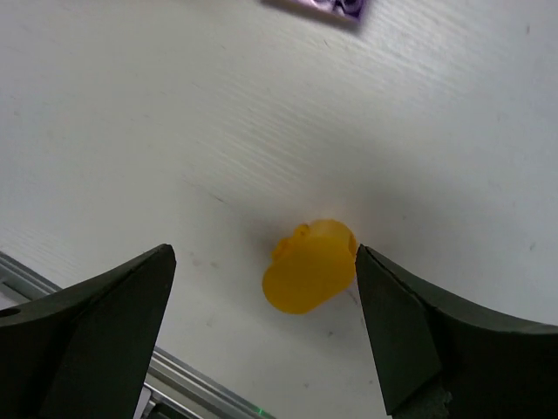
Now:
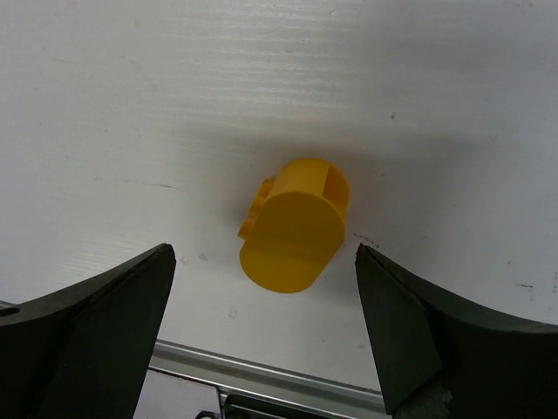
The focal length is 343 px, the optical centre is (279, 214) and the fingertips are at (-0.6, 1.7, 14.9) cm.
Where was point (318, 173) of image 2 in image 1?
[342, 232]
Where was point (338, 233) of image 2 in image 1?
[347, 275]
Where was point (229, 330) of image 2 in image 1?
[200, 337]
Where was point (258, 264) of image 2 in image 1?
[278, 283]
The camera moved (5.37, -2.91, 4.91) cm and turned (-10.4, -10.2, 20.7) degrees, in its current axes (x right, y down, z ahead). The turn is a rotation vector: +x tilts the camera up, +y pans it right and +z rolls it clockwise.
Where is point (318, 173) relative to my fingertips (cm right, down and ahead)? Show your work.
Match in image 1: (342, 232)
Lens distortion: small
With the camera's turn undone = (342, 232) rotated by (10.4, 10.2, -20.7) degrees = (399, 133)
Parallax in x = 399 − 318 = 81 px
Pixels from centre = 399 − 279 = 120 px
Depth = (focal length × move right − pixels from centre × move ahead) / parallax = (343 × 5.37 − 120 × 4.91) / 81 = (1841.91 − 589.2) / 81 = 1252.71 / 81 = 15.5 cm
Right of the camera = (x − centre x) × depth / focal length = (318 − 279) × 15.5 / 343 = 1.8 cm
Down from the camera = (y − centre y) × depth / focal length = (173 − 214) × 15.5 / 343 = -1.9 cm
From the fingertips = (right, down, depth) − fingertips = (1.8, -1.9, 15.5) − (-0.6, 1.7, 14.9) = (2.4, -3.6, 0.6) cm
Is that point where the fingertips would close? no
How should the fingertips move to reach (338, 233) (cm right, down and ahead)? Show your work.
Match in image 1: (347, 275)
Lens distortion: small
With the camera's turn undone = (347, 275) rotated by (10.4, 10.2, -20.7) degrees = (418, 174)
Parallax in x = 418 − 338 = 80 px
Pixels from centre = 418 − 279 = 139 px
Depth = (focal length × move right − pixels from centre × move ahead) / parallax = (343 × 5.37 − 139 × 4.91) / 80 = (1841.91 − 682.49) / 80 = 1159.42 / 80 = 14.5 cm
Right of the camera = (x − centre x) × depth / focal length = (338 − 279) × 14.5 / 343 = 2.5 cm
Down from the camera = (y − centre y) × depth / focal length = (233 − 214) × 14.5 / 343 = 0.8 cm
From the fingertips = (right, down, depth) − fingertips = (2.5, 0.8, 14.5) − (-0.6, 1.7, 14.9) = (3.1, -0.9, -0.4) cm
Is that point where the fingertips would close? maybe
